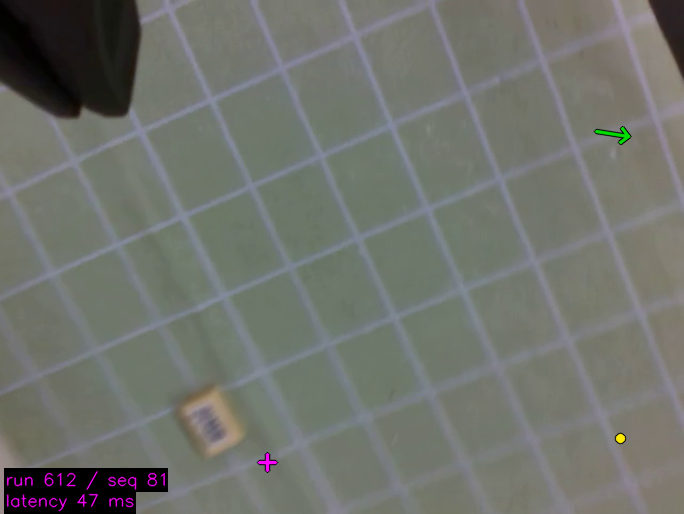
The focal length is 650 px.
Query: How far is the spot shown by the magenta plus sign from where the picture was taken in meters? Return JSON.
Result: {"estimate_m": 0.377}
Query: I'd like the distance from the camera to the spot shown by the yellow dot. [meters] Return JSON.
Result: {"estimate_m": 0.361}
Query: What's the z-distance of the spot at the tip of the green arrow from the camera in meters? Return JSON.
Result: {"estimate_m": 0.332}
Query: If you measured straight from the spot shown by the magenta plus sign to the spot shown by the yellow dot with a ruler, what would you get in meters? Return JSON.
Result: {"estimate_m": 0.198}
